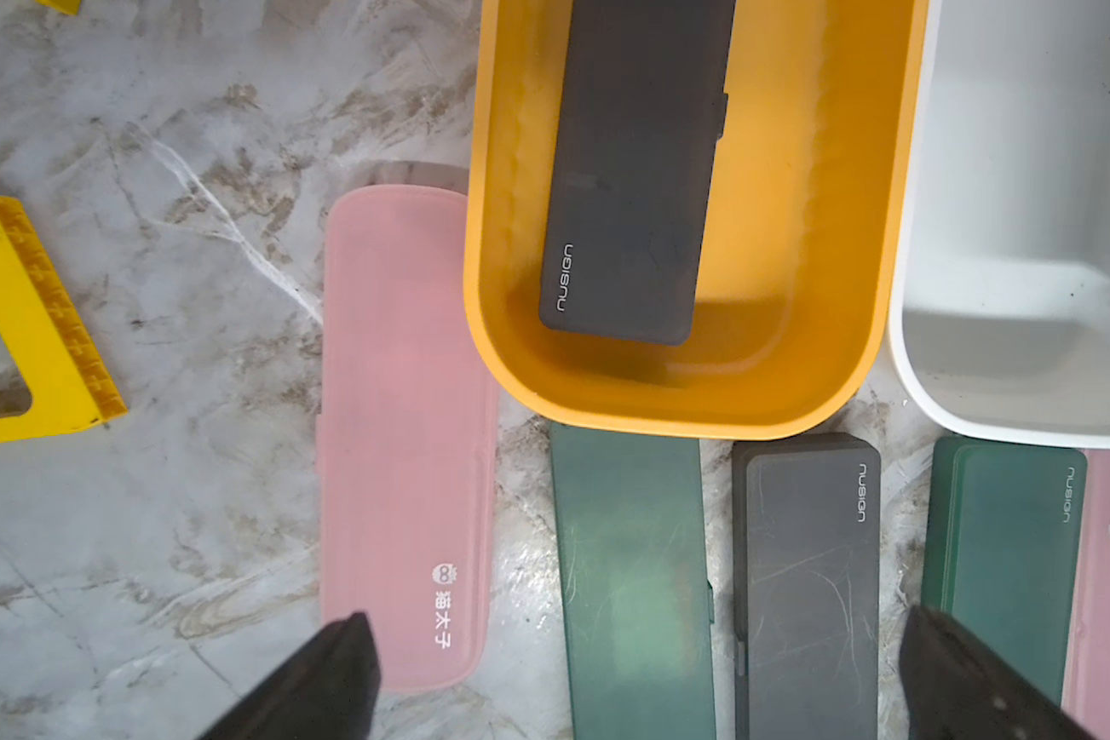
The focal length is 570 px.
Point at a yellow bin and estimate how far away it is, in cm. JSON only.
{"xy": [776, 358], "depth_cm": 27.4}
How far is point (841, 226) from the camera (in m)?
0.25
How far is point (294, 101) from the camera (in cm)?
25.4
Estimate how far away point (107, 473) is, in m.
0.26
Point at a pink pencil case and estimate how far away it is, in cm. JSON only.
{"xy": [412, 393], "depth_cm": 25.6}
